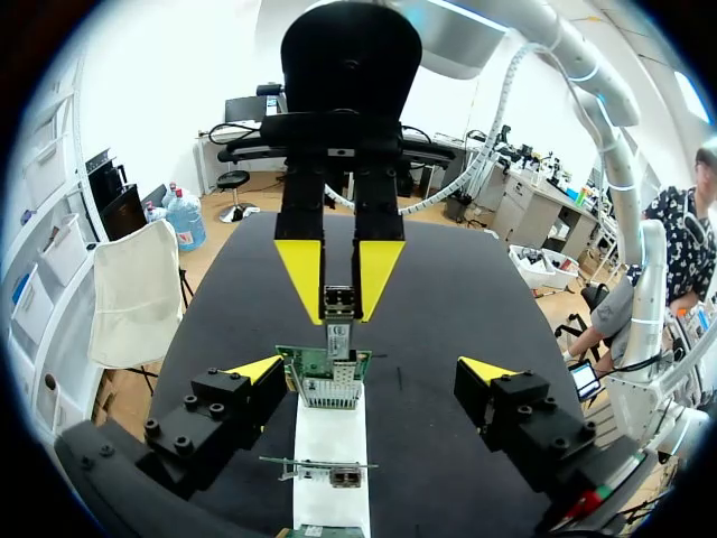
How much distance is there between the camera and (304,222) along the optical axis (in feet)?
0.403

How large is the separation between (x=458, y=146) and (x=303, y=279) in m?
2.492

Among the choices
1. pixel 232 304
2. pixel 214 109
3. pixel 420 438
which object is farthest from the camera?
pixel 214 109

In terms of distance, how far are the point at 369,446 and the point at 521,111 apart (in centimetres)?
327.2

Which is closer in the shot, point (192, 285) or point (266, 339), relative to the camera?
point (266, 339)

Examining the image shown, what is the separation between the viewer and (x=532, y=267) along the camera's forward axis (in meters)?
1.572

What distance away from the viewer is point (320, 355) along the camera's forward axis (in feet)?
0.512

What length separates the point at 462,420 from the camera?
246 mm

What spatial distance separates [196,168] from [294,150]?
9.256ft

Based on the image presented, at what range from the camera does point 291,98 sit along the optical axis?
0.343ft

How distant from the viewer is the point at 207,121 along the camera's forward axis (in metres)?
1.796

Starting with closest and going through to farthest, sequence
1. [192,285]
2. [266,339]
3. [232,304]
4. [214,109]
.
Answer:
[266,339] → [232,304] → [192,285] → [214,109]

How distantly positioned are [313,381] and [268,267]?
0.285 meters

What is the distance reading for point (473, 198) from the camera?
2284mm

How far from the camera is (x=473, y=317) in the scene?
37.9 centimetres

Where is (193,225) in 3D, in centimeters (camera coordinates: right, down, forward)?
(-135.3, -37.1, 141.5)

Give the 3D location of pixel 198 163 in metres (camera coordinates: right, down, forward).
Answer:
(-1.918, -1.249, 1.918)

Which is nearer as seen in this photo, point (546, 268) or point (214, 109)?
point (546, 268)

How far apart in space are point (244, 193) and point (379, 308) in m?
2.578

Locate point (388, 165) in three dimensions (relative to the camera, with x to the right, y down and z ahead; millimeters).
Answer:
(11, -66, 133)

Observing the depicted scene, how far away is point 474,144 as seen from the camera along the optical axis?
200.9cm

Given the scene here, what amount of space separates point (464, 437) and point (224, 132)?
9.091ft

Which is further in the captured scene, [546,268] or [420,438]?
[546,268]
